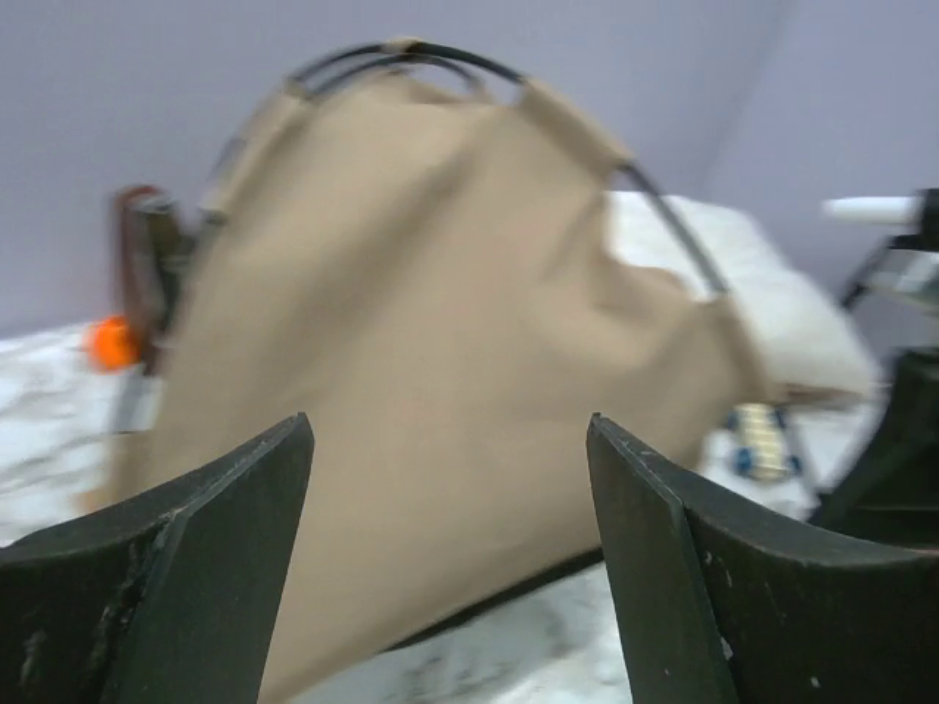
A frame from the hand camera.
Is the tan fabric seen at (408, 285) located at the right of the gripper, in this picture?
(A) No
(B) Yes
(A)
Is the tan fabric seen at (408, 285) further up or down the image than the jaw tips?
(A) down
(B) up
(B)
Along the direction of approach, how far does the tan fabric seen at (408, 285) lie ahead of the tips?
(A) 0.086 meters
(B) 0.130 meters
(B)
